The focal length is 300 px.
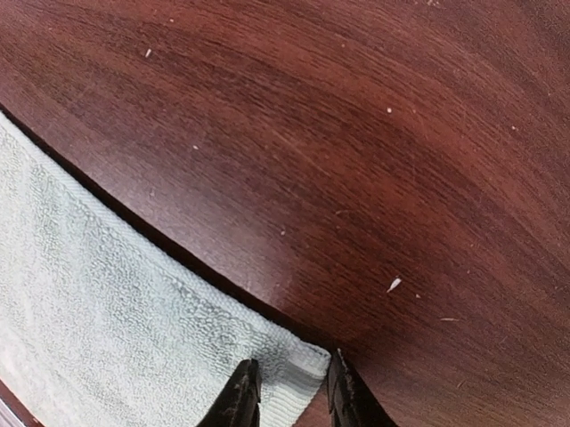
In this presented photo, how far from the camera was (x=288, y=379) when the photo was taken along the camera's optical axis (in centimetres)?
9.4

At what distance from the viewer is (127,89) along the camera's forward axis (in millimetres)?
86

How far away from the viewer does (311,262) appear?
0.09 metres

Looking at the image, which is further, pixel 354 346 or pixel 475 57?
pixel 354 346

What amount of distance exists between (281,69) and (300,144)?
0.072 ft

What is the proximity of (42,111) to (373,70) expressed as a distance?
0.13 metres

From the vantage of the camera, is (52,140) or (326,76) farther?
(52,140)

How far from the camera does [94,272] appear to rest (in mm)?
102

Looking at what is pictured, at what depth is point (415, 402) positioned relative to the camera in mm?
90

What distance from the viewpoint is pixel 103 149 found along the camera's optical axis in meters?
0.09

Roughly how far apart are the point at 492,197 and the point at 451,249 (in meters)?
0.02

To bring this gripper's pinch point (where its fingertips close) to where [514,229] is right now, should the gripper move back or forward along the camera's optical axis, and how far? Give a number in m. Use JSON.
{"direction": "back", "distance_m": 0.019}

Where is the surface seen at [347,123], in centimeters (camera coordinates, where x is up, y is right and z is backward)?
(2.4, 1.5, -7.7)

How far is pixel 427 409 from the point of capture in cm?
9.0

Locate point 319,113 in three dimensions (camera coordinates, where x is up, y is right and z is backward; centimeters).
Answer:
(2.6, 0.8, -7.8)

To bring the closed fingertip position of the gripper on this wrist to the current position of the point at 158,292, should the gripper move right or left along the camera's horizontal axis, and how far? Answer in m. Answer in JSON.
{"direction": "left", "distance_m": 0.048}

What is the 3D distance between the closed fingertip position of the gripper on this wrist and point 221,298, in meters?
0.04

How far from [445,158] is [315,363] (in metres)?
0.07

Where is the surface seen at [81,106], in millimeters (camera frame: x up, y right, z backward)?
(40, -79, -91)

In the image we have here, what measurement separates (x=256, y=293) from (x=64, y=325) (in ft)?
0.36

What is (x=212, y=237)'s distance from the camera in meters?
0.09

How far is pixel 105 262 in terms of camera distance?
100mm

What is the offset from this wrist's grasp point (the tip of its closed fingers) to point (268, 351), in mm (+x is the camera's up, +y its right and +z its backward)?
(8, -9, -1)

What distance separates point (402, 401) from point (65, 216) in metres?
0.15

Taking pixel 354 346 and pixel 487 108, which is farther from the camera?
pixel 354 346
